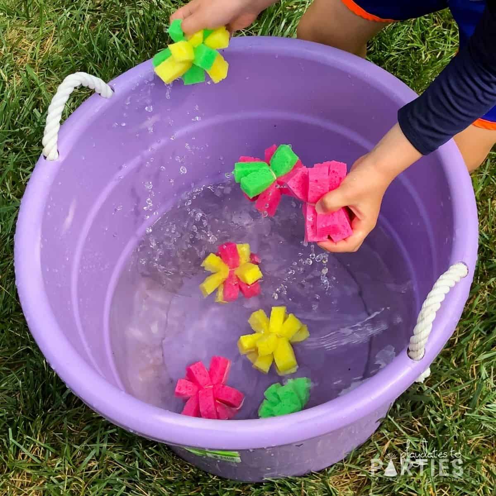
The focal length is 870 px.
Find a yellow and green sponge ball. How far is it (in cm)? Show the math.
Position in the image: (192, 55)
Opposite edges: (153, 64), (228, 45)
Apparent size = √((228 - 153)² + (64 - 45)²) = 77 px
Physical size ≈ 9.4 cm
Depth = focal length · physical size / apparent size = 870 · 9.4 / 77 = 106.2 cm
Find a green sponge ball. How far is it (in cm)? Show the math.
Position in the image: (285, 397)
Opposite edges: (258, 412), (311, 384)
Apparent size = √((311 - 258)² + (412 - 384)²) = 60 px
Physical size ≈ 7.6 cm
Depth = focal length · physical size / apparent size = 870 · 7.6 / 60 = 110.2 cm
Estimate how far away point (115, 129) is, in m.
1.105
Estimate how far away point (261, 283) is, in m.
1.267
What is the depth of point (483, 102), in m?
0.916
